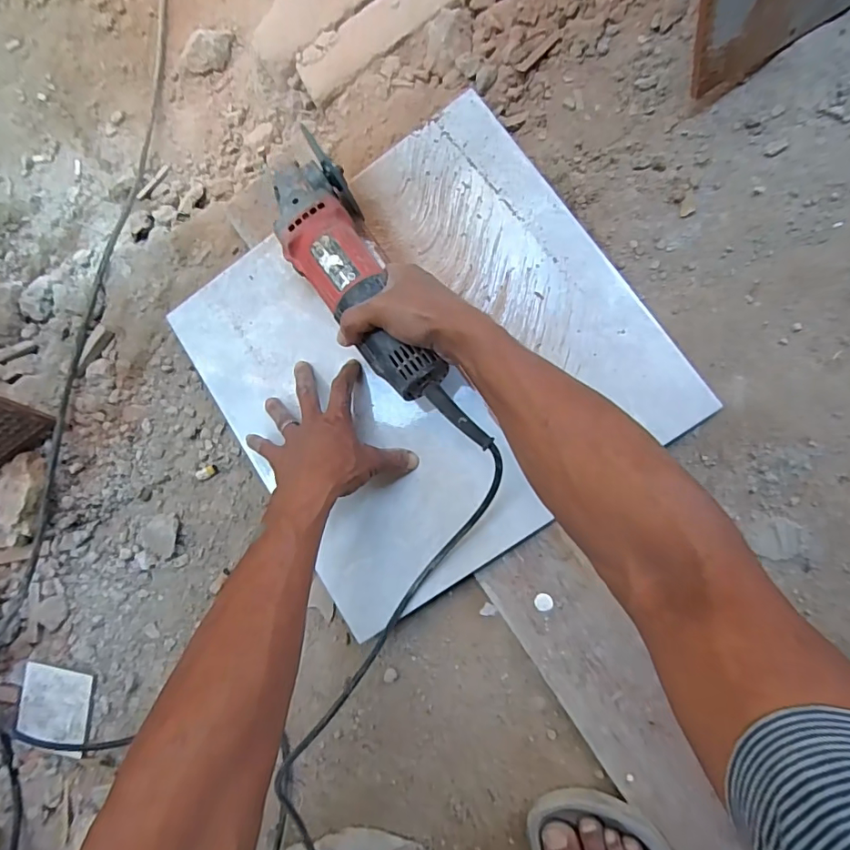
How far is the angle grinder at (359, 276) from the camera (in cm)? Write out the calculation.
Endpoints: (302, 126), (485, 451)
Physical size ≈ 34.3 cm
Apparent size = sqrt((485 - 302)^2 + (451 - 126)^2) = 373 px
Focal length ≈ 510 px
Depth = focal length * physical size / apparent size = 510 * 34.3 / 373 = 46.9 cm
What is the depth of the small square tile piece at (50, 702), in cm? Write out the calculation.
Endpoints: (61, 667), (49, 741)
Physical size ≈ 8.2 cm
Apparent size = sqrt((61 - 49)^2 + (741 - 667)^2) = 75 px
Depth = focal length * physical size / apparent size = 510 * 8.2 / 75 = 55.8 cm
